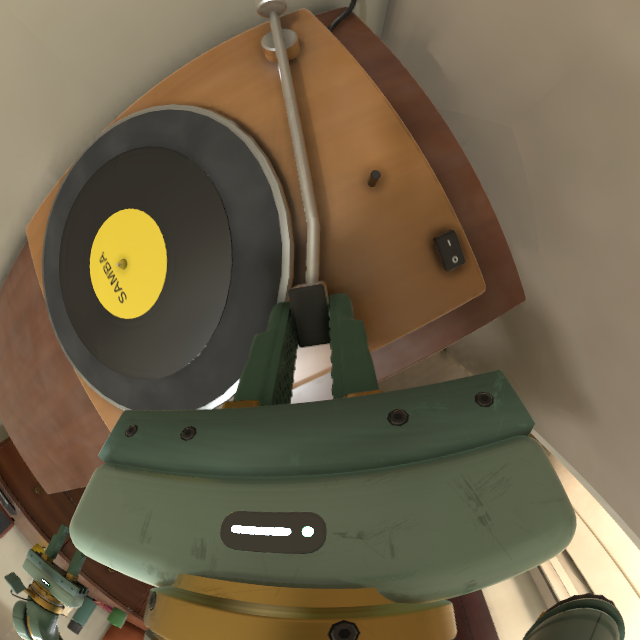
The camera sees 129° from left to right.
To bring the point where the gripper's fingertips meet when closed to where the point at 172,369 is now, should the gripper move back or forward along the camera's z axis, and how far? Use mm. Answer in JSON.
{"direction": "forward", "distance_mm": 28}

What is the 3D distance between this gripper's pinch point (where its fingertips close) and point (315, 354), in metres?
0.04

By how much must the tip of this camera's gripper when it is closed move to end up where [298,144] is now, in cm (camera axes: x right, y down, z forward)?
(-0.8, -9.4, -1.6)

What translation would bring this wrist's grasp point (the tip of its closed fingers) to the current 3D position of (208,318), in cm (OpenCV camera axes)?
(-6.8, 0.2, 1.9)

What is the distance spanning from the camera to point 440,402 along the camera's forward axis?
58 mm

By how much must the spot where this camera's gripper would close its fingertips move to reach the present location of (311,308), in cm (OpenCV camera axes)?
(-0.1, -0.2, -1.7)

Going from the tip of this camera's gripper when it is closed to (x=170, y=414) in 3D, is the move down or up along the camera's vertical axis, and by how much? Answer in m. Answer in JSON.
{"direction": "down", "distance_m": 0.030}

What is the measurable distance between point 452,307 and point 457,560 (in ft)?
0.56

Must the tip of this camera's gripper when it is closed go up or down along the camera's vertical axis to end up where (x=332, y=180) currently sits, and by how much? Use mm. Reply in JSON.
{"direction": "up", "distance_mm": 85}

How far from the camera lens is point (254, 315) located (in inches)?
6.76

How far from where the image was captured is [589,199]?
0.15 meters

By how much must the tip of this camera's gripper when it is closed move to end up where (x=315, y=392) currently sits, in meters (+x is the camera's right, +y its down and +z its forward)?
(-0.001, 0.070, 0.105)

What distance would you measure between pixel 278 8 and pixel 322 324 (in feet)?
0.74

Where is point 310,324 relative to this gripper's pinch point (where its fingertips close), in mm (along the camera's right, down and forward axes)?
(-1, 6, -15)

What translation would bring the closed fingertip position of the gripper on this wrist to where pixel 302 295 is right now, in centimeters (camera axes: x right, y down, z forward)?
(-0.5, -0.8, -1.8)

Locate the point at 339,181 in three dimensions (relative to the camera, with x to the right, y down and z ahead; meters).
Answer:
(0.012, -0.088, 0.165)

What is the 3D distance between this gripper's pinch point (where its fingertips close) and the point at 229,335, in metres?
0.06

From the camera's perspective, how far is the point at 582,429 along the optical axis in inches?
10.45

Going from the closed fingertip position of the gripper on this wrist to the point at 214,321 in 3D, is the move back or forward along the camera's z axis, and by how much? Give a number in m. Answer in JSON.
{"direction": "forward", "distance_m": 0.019}

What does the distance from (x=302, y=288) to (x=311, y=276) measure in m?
0.02
